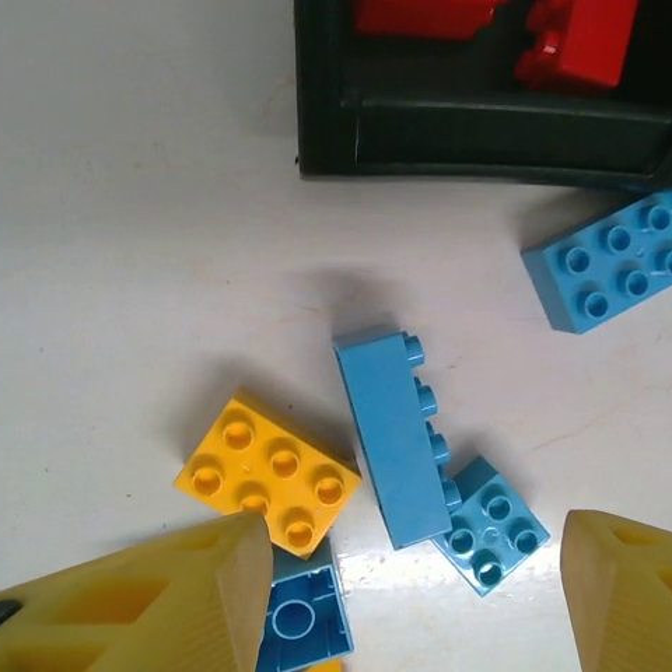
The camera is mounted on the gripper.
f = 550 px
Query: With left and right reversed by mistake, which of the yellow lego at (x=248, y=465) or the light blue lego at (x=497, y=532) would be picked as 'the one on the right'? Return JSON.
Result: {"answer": "the yellow lego"}
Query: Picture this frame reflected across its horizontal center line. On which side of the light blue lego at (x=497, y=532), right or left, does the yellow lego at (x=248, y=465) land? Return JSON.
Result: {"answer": "left"}
